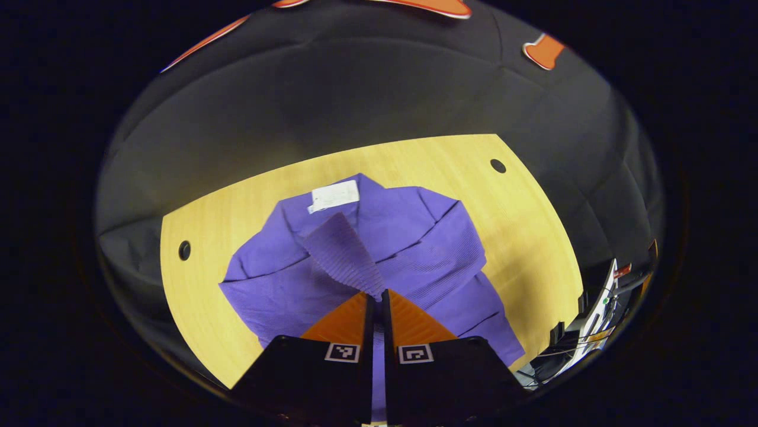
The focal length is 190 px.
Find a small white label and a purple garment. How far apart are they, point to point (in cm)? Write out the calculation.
Small white label: at (335, 194), depth: about 37.2 cm
Purple garment: at (411, 224), depth: about 35.2 cm
Offset across the image: about 16.4 cm
Depth offset = 37.2 - 35.2 = 2.0 cm
Total distance = sqrt(offset across the image^2 + depth offset^2) = sqrt(16.4^2 + 2.0^2) = 16.5 cm
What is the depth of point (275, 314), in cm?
26.6
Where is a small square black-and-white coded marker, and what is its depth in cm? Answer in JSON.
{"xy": [343, 351], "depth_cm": 6.0}
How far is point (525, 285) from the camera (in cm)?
31.0
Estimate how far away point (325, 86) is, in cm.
20.3
